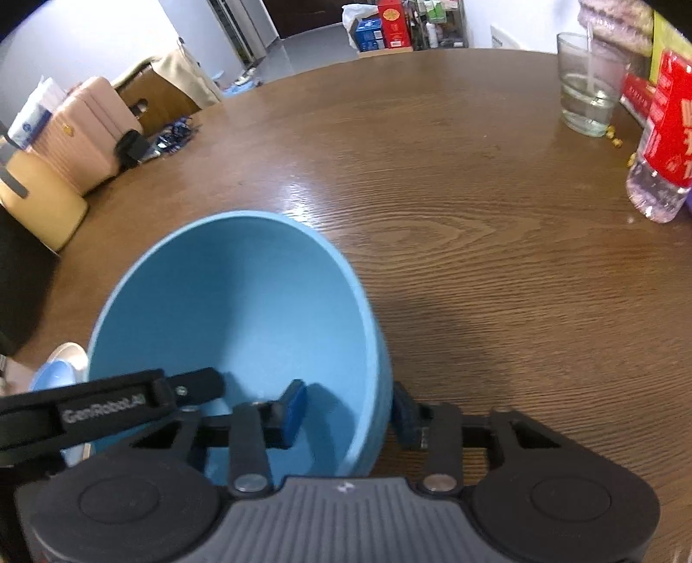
Question: Of the point at <262, 108> and the point at <156, 291>, is the latter farther from the camera? Write 1 for yes and 0 for no.
Answer: 0

Question: In terms of depth, which comes first from the camera: the point at <440, 53> or the point at <298, 264>?
Answer: point at <298, 264>

Question: i need the depth for the point at <242, 221>
Measure in m. Roughly is fine. Just the number.
Answer: 0.13

Question: Can you tell me whether the point at <132, 287> or the point at <552, 360> is closer to the camera?
Answer: point at <132, 287>

Question: Give the 3D distance separating the point at <156, 291> and the point at <552, 360>. Measure in m. Roughly is fine. Just the number.
Answer: 0.23

Question: Quick check: how far is the point at <440, 53> from the point at <262, 108> (m)? Roughly is fine. Just the number.
Answer: 0.31

